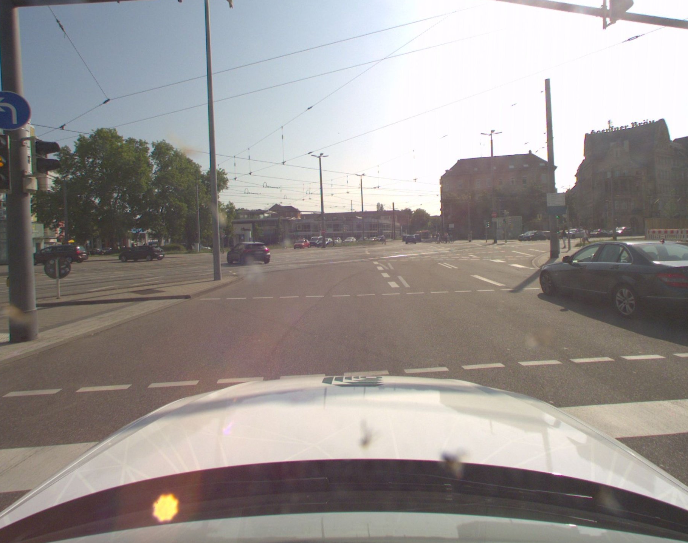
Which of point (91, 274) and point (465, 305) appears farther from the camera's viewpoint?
point (91, 274)

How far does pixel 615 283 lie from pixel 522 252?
21.8 metres

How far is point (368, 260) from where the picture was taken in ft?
74.5

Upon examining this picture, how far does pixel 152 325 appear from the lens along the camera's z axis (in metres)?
6.76

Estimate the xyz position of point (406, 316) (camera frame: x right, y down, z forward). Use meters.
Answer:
(1.20, 0.83, 7.07)

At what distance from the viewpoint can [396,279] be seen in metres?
13.5

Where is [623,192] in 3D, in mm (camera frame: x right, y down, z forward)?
(59237, -16483, 75553)

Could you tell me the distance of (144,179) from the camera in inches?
2143

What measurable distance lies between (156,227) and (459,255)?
45.0 m

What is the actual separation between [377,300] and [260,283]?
5.47 meters

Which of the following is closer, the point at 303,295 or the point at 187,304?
the point at 187,304

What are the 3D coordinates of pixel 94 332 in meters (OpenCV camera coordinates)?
(-4.22, 0.99, 6.38)

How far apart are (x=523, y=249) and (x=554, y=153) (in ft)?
34.2

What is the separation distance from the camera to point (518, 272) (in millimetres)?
14949

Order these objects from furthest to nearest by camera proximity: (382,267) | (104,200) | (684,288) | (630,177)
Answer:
(630,177)
(104,200)
(382,267)
(684,288)

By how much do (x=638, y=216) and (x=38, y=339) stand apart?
101m

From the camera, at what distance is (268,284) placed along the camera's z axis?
41.9 feet

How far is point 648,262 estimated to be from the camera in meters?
6.34

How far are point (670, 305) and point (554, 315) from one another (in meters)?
1.70

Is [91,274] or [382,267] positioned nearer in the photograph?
[382,267]

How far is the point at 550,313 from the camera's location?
7.19 m

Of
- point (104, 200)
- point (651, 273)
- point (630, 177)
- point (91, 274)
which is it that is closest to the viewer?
point (651, 273)

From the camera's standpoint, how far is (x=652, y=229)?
94.1 ft
